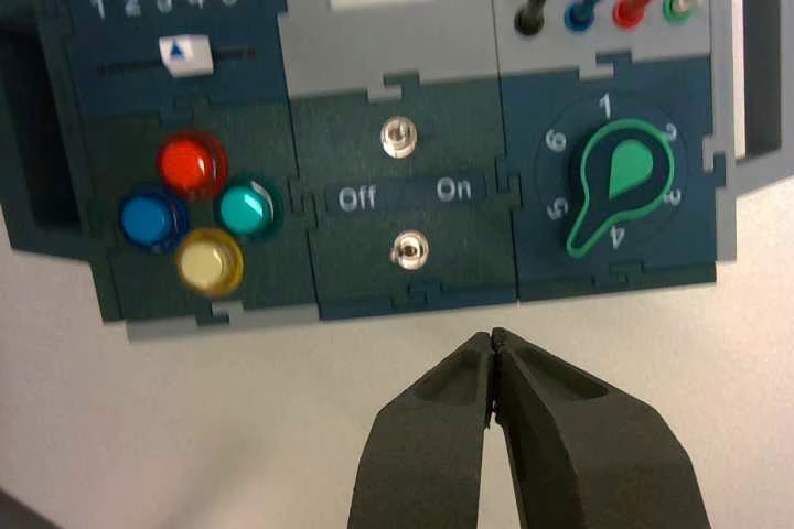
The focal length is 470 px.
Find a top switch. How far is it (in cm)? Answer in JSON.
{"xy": [186, 60], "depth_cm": 20.6}
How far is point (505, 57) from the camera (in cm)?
21.9
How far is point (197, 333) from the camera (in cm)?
23.7
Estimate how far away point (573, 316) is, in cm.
31.9
